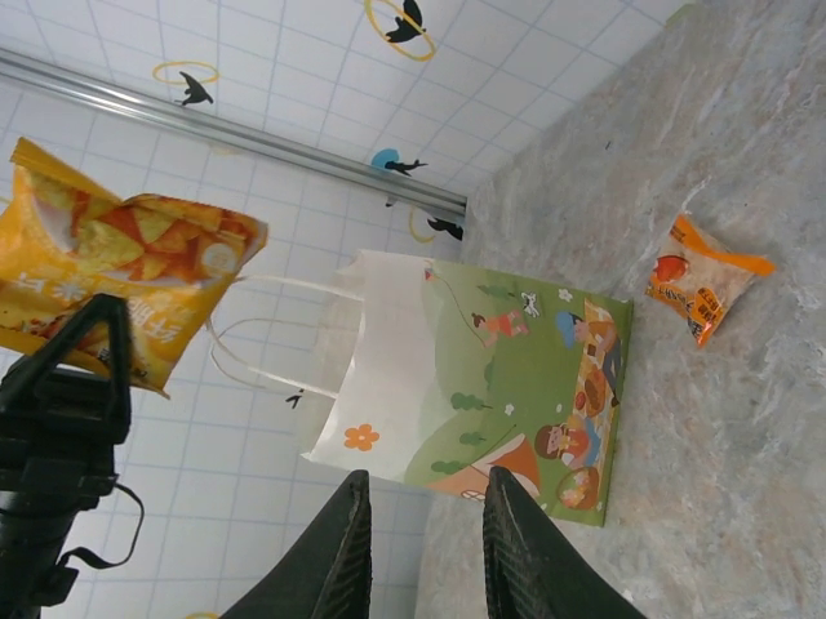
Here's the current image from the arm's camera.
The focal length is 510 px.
In a Ken Burns effect going from the small orange snack packet located at <704, 277> to the yellow-orange snack packet located at <123, 277>, does the view drift right or left?

left

If a detector's box slid from the yellow-orange snack packet located at <123, 277> onto the small orange snack packet located at <704, 277> by mistake, did it slide left or right?

right

